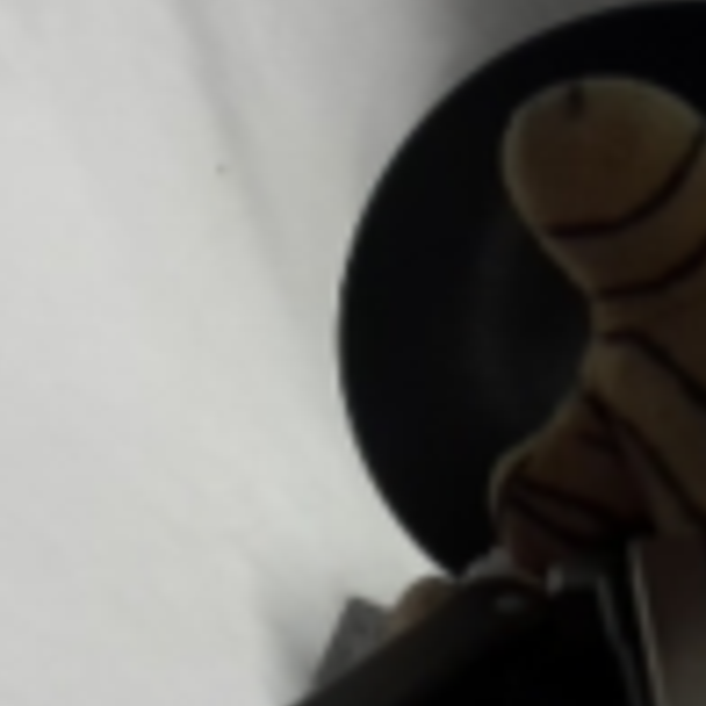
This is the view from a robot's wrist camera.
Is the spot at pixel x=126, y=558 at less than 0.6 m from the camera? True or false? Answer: true
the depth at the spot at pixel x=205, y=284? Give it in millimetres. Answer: It's about 310 mm away.
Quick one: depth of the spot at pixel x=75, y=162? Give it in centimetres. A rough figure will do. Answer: 31 cm from the camera.
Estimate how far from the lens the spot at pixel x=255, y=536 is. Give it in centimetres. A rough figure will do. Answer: Roughly 33 cm.
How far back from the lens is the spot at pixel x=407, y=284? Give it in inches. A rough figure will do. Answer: About 10 in.
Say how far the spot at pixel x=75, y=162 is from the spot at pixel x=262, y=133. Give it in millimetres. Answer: Around 64 mm, point to point.
